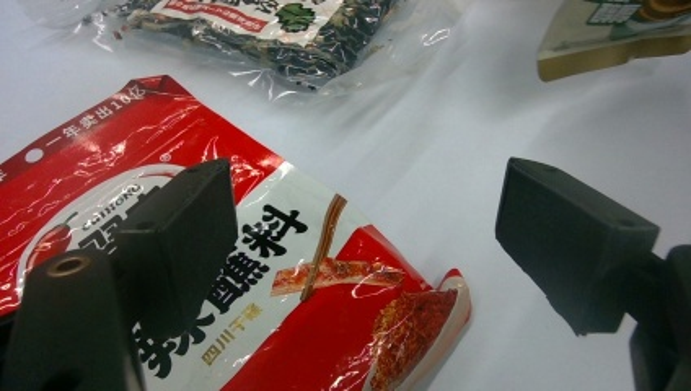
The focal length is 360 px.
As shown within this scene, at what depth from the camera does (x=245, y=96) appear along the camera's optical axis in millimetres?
216

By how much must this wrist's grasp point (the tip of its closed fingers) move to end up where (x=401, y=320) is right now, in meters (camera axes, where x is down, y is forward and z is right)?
(0.048, 0.015, 0.015)

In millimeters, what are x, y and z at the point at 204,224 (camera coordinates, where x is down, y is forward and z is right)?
(7, 85, -34)

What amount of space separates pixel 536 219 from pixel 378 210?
93 mm

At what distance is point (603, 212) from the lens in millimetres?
73

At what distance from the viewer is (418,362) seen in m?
0.121

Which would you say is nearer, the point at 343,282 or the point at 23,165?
the point at 343,282

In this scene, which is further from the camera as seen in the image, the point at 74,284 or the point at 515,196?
the point at 515,196

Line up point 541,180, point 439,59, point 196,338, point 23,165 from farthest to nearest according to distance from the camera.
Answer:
1. point 439,59
2. point 23,165
3. point 196,338
4. point 541,180

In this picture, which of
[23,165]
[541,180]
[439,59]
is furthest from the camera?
[439,59]

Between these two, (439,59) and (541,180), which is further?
(439,59)

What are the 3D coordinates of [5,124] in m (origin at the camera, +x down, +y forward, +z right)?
(-0.040, 0.200, -0.193)

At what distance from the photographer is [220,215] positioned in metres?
0.094

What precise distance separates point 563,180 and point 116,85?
0.245 m

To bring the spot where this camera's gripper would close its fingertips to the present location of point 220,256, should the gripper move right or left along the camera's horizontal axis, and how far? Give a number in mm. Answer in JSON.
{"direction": "left", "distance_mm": 38}

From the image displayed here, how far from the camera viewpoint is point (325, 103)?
215 millimetres

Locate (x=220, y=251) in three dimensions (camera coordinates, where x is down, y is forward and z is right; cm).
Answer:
(1.5, 9.3, -3.3)

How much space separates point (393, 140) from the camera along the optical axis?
0.200m

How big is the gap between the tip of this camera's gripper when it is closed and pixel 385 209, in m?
0.070

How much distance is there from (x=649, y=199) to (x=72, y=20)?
37.0 centimetres

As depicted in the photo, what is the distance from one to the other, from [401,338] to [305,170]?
0.329ft

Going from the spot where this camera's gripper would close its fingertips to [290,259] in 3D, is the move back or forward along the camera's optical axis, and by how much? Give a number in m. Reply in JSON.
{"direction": "forward", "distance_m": 0.043}

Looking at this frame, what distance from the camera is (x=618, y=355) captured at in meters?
0.141

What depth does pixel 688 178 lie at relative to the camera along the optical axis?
19.1 cm

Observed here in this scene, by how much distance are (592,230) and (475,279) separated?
3.55 inches

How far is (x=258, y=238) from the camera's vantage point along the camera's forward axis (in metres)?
0.161

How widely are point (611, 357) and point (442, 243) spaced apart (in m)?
0.079
